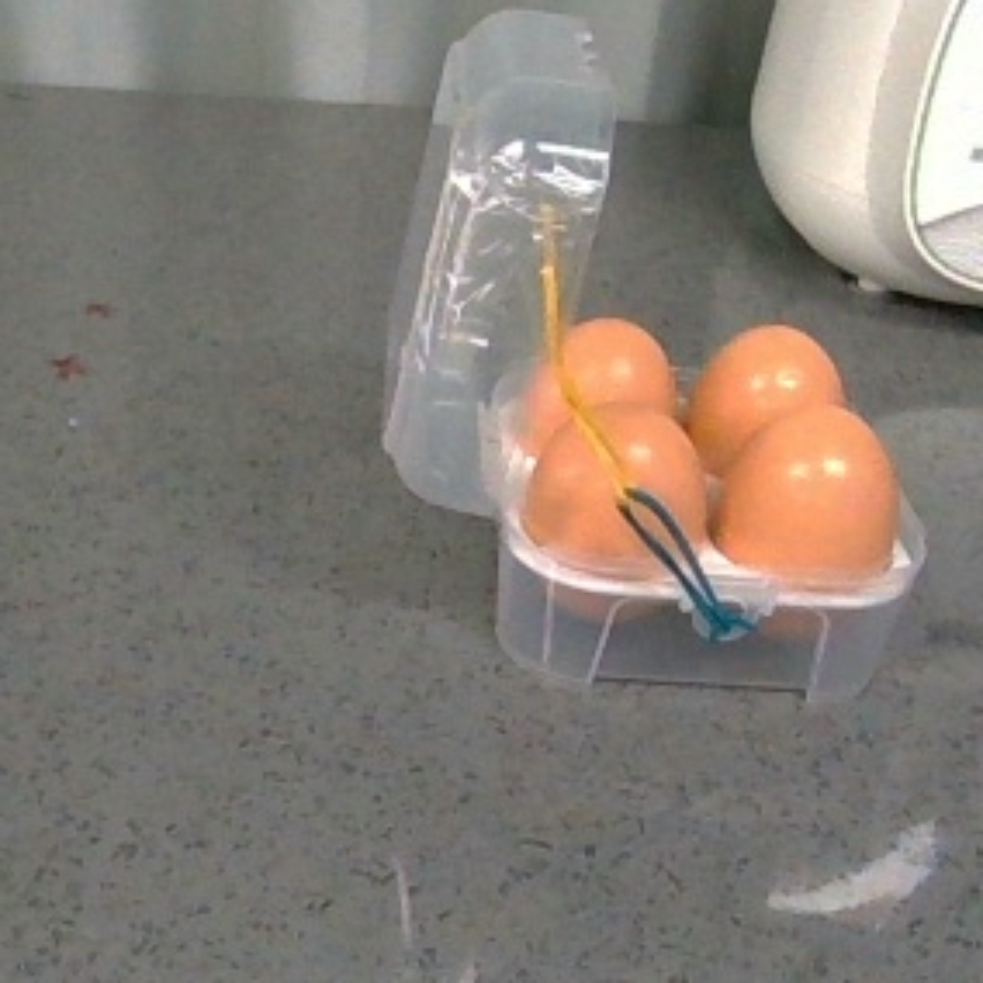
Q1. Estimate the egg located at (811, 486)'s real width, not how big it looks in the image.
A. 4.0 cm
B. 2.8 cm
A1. A

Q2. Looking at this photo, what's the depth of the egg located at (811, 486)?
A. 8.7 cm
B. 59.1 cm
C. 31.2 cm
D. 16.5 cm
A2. C

